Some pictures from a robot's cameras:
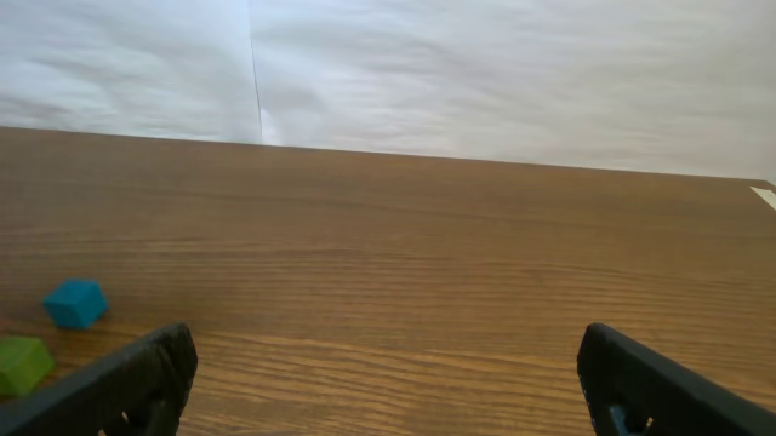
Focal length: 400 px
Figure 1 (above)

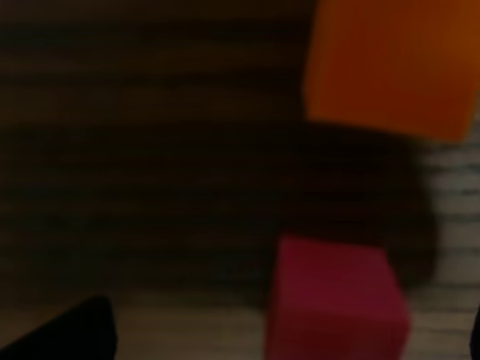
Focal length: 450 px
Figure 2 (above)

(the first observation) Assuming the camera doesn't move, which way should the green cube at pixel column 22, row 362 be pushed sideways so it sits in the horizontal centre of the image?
right
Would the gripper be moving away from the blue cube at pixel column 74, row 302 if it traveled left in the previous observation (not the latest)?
No
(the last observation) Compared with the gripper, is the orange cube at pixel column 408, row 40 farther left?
No
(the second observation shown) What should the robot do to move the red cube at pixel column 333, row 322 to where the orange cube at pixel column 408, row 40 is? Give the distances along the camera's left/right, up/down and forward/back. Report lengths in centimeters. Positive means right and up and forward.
(0.9, 4.7, -1.7)
